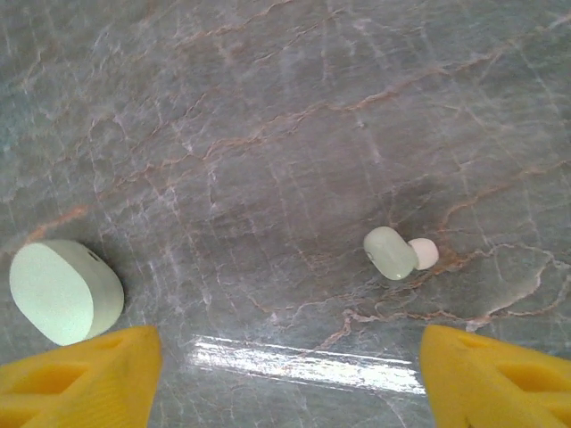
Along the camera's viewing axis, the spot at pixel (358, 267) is 14.7 centimeters out.
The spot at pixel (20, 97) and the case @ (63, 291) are 12.5 centimeters apart.
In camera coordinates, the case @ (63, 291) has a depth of 16.8 centimeters.
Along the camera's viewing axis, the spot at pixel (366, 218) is 14.6 centimeters out.
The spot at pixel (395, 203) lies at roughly 14.2 centimeters from the camera.
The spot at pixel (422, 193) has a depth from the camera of 13.9 centimeters.
